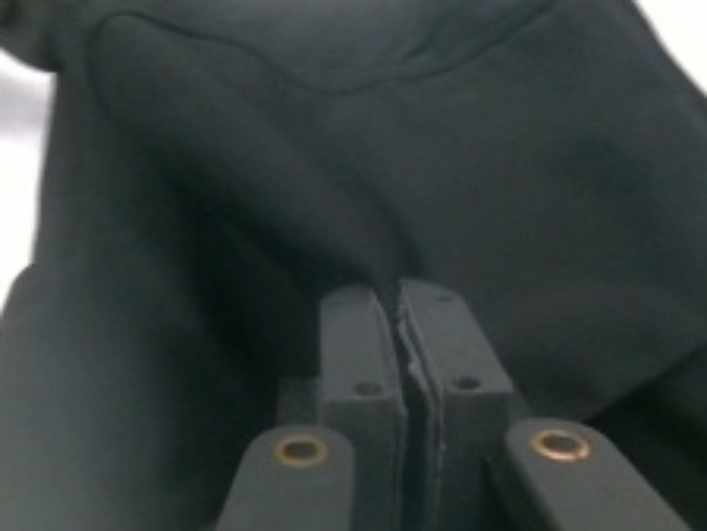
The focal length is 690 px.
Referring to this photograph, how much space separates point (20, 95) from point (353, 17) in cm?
12.0

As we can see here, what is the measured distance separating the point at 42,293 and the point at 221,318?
0.05 metres

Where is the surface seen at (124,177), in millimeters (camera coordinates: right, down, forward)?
(-59, -22, 174)

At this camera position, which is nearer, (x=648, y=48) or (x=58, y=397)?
(x=58, y=397)

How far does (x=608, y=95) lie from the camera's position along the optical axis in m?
0.19

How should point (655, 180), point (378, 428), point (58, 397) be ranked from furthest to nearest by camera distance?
point (655, 180) > point (58, 397) > point (378, 428)

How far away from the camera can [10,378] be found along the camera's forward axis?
0.15 meters

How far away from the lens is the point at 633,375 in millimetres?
149

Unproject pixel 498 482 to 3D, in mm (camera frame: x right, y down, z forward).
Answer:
(15, 23, 72)

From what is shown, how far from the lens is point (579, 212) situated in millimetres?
174

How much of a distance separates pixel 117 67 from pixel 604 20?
0.14 m

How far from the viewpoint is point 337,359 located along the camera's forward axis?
0.09 metres

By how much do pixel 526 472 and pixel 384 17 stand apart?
0.537ft

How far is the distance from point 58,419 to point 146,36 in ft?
0.33

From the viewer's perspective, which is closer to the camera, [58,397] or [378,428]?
[378,428]

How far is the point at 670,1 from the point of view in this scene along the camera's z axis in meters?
0.25

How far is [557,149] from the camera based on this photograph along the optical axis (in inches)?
7.18

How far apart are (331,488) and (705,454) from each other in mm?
101

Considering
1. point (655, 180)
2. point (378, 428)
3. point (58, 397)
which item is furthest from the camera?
point (655, 180)

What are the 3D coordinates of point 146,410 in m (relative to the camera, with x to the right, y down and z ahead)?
(-0.044, 0.031, 0.142)

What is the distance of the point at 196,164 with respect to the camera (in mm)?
168

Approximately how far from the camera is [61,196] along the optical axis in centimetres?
17.7

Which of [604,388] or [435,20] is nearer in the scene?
[604,388]
